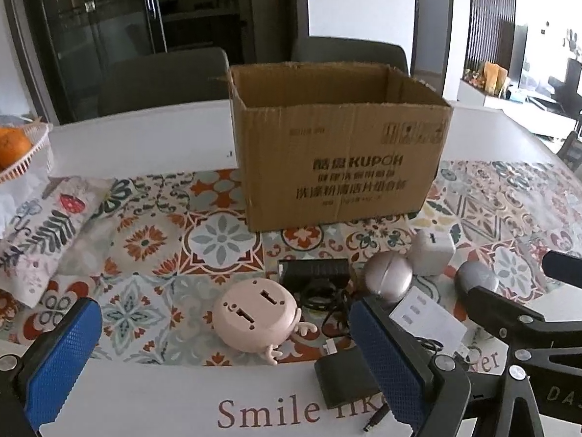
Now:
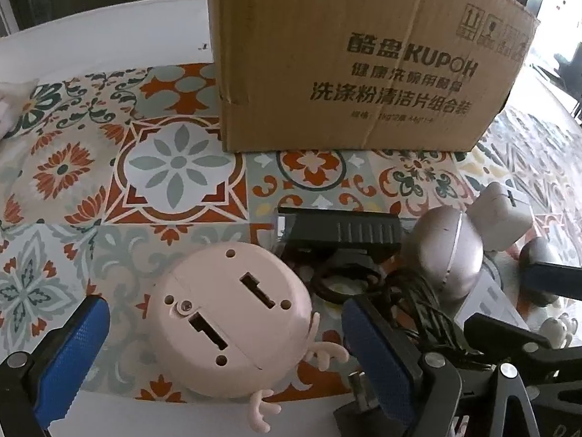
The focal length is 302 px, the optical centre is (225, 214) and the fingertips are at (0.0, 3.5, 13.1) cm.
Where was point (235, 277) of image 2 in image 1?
[257, 292]
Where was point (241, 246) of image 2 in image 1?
[260, 279]
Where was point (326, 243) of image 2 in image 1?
[304, 276]
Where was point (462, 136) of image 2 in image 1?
[407, 202]
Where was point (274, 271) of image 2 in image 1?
[277, 289]
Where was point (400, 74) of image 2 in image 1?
[348, 175]
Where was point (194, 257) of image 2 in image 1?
[236, 285]
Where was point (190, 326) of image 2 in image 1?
[236, 314]
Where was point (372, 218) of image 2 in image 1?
[332, 261]
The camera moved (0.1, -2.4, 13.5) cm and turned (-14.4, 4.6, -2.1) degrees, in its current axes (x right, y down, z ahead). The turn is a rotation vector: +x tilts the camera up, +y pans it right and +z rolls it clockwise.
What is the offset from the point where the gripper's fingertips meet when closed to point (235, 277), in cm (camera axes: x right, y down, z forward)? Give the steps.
Same point in image 1: (257, 292)
Lens distortion: small
Corrected for the turn = (257, 292) rotated by (14.4, -4.6, 2.1) degrees = (230, 215)
Parallax in y = 215 - 277 = -62 px
Pixels from centre = 215 - 214 = 1 px
Depth = (focal length · move down - pixels from centre · move ahead) / parallax = (302 · (-2.4) - 1 · 13.5) / (-62) = (-724.8 - 13.5) / (-62) = -738.3 / (-62) = 11.9 cm
Right of the camera = (x - centre x) · depth / focal length = (235 - 225) · 11.9 / 302 = 0.4 cm
Down from the camera = (y - centre y) · depth / focal length = (277 - 214) · 11.9 / 302 = 2.5 cm
From the fingertips = (right, down, depth) - fingertips = (0.4, 2.5, 11.9) - (0.0, 3.5, 13.1) = (0.4, -1.0, -1.2) cm
Between the fingers? maybe
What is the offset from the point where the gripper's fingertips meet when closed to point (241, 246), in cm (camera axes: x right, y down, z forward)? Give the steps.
Same point in image 1: (260, 279)
Lens distortion: small
Corrected for the turn = (260, 279) rotated by (14.4, -4.6, 2.1) degrees = (234, 203)
Parallax in y = 203 - 246 = -43 px
Pixels from centre = 203 - 214 = -11 px
Depth = (focal length · move down - pixels from centre · move ahead) / parallax = (302 · (-2.4) - (-11) · 13.5) / (-43) = (-724.8 - (-148.5)) / (-43) = -576.3 / (-43) = 13.4 cm
Right of the camera = (x - centre x) · depth / focal length = (241 - 225) · 13.4 / 302 = 0.7 cm
Down from the camera = (y - centre y) · depth / focal length = (246 - 214) · 13.4 / 302 = 1.4 cm
From the fingertips = (right, down, depth) - fingertips = (0.7, 1.4, 13.4) - (0.0, 3.5, 13.1) = (0.7, -2.1, 0.3) cm
Between the fingers? no
